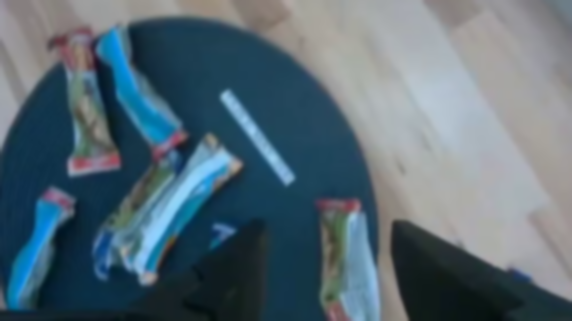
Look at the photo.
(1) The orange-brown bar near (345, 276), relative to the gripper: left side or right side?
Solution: right
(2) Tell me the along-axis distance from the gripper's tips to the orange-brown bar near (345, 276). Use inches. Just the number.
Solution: 5.3
